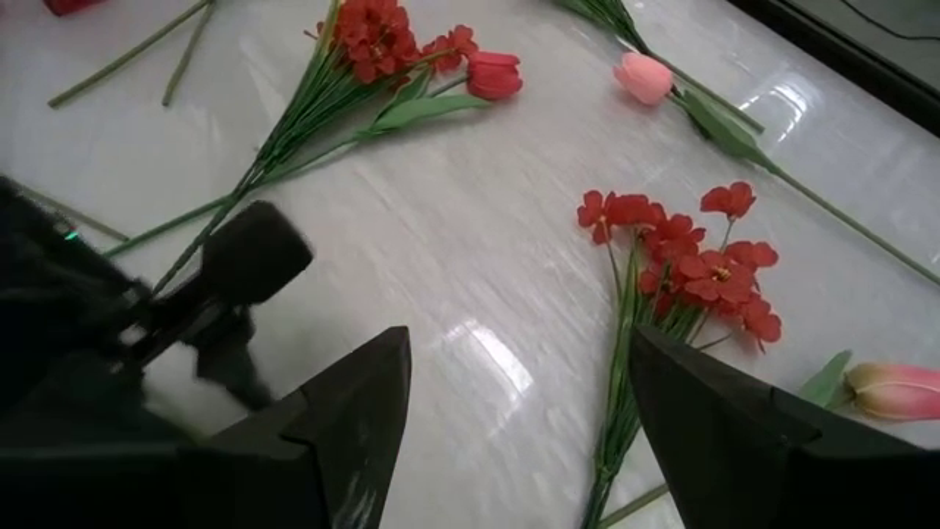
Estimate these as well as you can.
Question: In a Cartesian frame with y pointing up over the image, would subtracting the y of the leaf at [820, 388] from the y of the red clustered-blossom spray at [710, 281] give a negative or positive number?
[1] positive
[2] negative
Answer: [1] positive

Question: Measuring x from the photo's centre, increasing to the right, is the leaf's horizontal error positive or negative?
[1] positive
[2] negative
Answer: [1] positive

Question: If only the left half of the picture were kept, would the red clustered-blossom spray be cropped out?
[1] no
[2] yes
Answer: [2] yes

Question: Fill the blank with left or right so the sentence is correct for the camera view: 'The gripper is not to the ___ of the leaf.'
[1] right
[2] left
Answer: [1] right

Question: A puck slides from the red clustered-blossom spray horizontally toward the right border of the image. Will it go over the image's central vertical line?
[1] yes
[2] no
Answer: [2] no

